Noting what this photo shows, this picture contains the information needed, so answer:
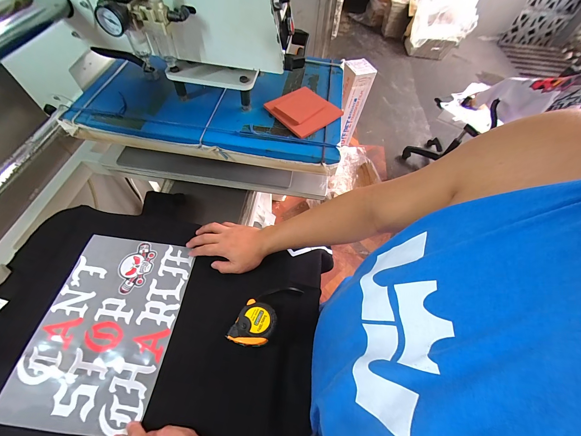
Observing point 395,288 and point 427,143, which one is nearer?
point 395,288

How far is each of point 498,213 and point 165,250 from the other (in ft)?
1.74

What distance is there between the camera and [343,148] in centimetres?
169.4

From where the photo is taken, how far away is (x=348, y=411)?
28.1 centimetres

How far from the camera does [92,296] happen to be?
457 mm

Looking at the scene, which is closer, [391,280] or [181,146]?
[391,280]

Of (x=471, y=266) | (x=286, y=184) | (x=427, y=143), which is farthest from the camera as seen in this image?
(x=427, y=143)

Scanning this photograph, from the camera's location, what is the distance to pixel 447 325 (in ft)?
0.64

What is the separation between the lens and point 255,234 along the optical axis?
49.1cm

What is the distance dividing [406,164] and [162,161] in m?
1.87

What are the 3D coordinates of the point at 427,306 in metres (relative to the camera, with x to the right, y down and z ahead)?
(0.118, 0.076, 0.213)

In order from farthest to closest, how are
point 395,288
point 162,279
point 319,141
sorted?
point 319,141, point 162,279, point 395,288

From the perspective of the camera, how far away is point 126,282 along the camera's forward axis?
47.2 cm

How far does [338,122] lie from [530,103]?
1260 millimetres

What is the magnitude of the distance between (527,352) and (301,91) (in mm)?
611

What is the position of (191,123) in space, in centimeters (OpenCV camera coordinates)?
(-21.2, -20.3, 53.1)

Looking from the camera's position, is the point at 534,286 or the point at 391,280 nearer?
the point at 534,286

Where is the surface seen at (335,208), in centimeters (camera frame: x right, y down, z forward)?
(7.7, -1.6, 42.0)

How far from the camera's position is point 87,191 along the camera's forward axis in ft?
3.19

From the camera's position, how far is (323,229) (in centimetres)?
43.7

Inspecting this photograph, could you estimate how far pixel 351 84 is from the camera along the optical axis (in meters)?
1.50

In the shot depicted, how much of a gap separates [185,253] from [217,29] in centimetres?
43.0

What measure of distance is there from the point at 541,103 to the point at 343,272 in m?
1.25
